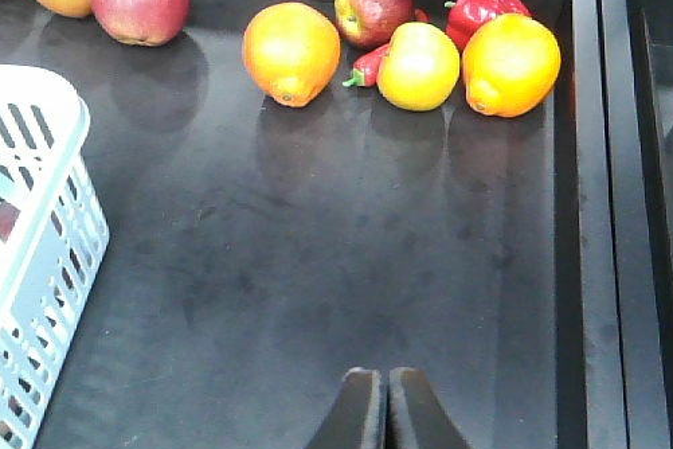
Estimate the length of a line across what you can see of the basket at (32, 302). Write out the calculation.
Actual size ~ 26.0 cm
Endpoints: (32, 67), (32, 446)
Size in pixels = 446 - 67 = 379 px
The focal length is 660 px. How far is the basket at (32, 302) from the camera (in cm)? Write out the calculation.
Depth = focal length * actual size / size in pixels = 660 * 26.0 / 379 = 45.3 cm
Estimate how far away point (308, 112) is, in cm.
67.2
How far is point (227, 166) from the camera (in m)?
0.627
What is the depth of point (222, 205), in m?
0.599
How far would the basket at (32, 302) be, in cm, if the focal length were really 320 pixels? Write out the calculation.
Depth = focal length * actual size / size in pixels = 320 * 26.0 / 379 = 22.0 cm
